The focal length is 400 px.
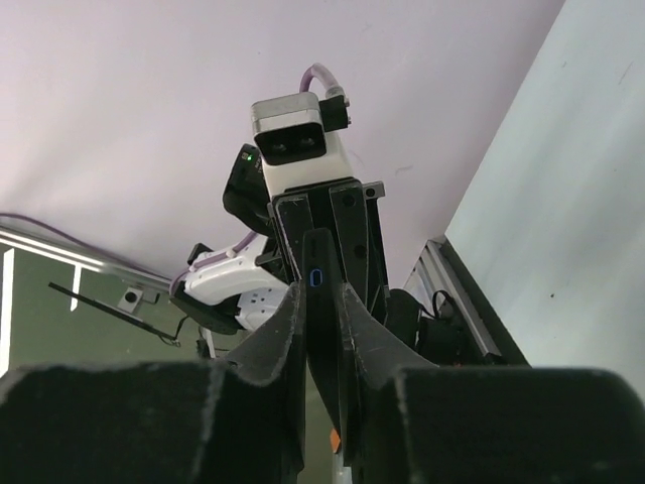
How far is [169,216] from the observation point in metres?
0.832

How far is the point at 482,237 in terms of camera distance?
0.631 meters

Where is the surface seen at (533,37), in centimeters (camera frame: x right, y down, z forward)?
(35.5, -35.5, 66.9)

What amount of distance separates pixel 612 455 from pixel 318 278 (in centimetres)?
13.0

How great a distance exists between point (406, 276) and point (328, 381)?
0.768 meters

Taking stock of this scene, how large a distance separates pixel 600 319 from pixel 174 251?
2.558 ft

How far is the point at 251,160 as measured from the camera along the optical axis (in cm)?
33.3

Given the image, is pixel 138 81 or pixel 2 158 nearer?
pixel 138 81

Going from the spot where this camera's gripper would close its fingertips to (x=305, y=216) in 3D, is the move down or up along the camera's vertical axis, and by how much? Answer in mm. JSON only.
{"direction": "up", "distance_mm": 35}

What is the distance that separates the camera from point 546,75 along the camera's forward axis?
0.592m

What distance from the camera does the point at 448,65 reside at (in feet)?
2.286

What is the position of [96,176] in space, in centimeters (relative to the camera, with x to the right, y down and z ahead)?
(-47.2, -13.8, 80.0)

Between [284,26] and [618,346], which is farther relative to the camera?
[284,26]

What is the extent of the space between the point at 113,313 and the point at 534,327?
72.8 centimetres

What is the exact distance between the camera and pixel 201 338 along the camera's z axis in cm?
94.0

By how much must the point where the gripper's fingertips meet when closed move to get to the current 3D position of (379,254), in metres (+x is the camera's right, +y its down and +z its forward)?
(0.039, -0.010, 0.132)

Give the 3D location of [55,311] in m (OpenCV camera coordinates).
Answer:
(-0.637, 0.156, 0.915)

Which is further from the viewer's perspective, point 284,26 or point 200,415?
point 284,26

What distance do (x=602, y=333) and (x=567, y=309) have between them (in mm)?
50

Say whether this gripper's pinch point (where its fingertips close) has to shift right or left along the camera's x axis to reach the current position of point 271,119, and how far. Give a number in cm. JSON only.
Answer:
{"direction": "left", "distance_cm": 3.1}

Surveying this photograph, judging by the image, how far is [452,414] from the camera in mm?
32

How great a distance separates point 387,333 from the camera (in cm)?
9.3

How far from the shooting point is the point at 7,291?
2.952 ft

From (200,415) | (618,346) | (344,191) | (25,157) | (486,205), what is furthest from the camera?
(25,157)

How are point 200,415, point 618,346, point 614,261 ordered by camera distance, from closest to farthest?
point 200,415, point 618,346, point 614,261

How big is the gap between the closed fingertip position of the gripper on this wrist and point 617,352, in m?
0.320

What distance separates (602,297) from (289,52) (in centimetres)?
60.5
